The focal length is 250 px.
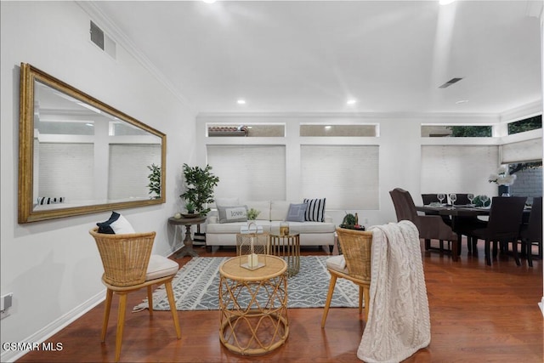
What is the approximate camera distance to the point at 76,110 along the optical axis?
6.98ft

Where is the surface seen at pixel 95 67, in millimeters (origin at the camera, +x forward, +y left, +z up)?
(2340, 1631, 1053)

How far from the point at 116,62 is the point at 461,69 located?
425 cm

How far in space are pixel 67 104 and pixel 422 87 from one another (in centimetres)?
462

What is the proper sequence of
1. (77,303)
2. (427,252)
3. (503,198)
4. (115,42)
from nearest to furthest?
1. (77,303)
2. (115,42)
3. (503,198)
4. (427,252)

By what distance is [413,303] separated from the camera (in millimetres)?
1688

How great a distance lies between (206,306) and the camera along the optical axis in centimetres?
235

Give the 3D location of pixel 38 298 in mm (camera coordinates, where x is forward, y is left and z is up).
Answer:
(1772, 1634, -822)

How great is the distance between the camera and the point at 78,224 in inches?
85.0

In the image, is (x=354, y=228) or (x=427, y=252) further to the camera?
(x=427, y=252)

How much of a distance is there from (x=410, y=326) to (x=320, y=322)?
0.68 meters

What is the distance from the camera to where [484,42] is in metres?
2.76

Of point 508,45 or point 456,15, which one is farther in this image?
point 508,45

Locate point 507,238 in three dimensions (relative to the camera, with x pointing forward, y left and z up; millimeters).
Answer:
(3459, -3225, -779)

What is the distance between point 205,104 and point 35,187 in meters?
3.54

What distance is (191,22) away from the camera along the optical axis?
244cm

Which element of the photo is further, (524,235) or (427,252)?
(427,252)

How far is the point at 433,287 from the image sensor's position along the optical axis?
9.12ft

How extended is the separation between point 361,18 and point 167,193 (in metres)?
3.34

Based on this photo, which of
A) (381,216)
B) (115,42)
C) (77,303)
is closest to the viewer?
(77,303)

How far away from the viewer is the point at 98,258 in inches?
94.4

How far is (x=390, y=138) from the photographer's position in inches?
217

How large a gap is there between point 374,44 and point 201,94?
111 inches
